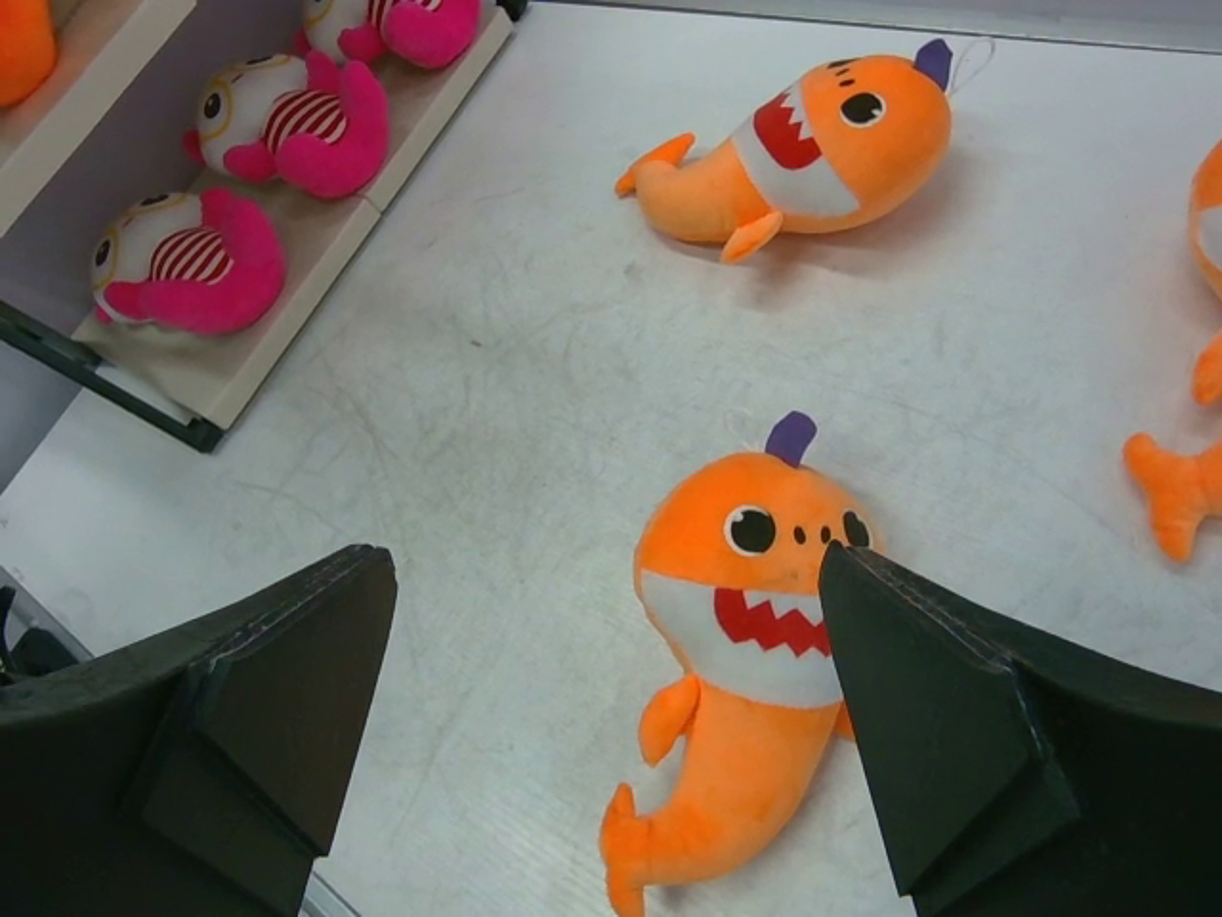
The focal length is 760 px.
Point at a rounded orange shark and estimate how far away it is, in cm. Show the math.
Location: (732, 549)
Edges: (714, 877), (769, 436)
Size in the image = √((769 - 714)² + (877 - 436)²) = 444 px
Real size ≈ 21.1 cm
Depth = focal length · real size / size in the image = 760 · 21.1 / 444 = 36.1 cm
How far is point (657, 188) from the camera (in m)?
0.527
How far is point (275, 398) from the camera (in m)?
0.617
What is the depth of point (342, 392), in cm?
59.4
